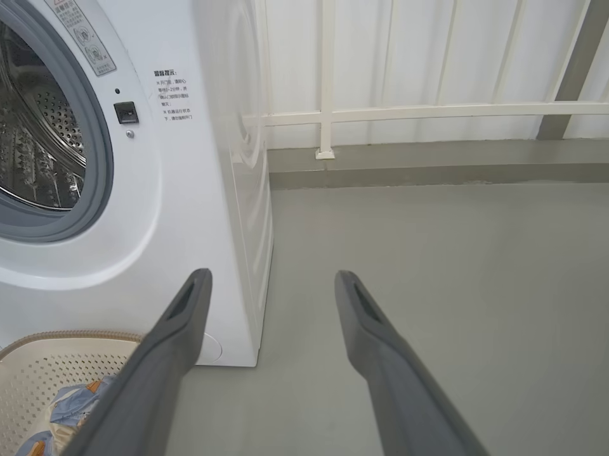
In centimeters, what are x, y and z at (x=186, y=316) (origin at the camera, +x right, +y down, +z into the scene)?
(-3.0, 2.3, 7.7)

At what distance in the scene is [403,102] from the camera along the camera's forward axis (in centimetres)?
111.4

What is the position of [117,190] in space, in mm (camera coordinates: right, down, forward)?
(-224, -44, 350)

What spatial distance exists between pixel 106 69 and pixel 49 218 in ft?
0.79

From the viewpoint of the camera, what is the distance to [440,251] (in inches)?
32.25

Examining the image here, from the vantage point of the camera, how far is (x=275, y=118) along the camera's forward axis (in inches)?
40.96

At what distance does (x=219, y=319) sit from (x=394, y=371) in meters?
0.42

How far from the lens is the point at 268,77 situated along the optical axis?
1.03 metres

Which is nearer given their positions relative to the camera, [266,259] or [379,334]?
[379,334]

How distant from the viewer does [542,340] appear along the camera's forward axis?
0.60 meters

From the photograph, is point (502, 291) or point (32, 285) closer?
point (32, 285)

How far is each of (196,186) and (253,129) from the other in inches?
9.14

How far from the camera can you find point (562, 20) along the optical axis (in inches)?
38.29

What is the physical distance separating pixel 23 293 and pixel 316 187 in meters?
0.87

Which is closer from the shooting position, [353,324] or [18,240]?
[353,324]

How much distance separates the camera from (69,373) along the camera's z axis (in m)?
0.48

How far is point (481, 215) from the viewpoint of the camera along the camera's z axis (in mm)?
959
